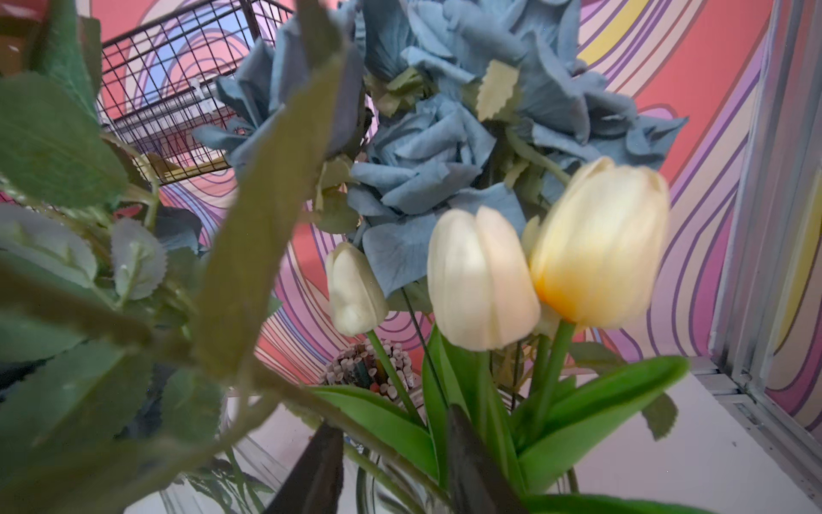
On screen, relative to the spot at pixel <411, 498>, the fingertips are higher.
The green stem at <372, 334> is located 6.1 cm from the end effector's fingertips.
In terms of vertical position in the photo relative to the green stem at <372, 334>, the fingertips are further down.
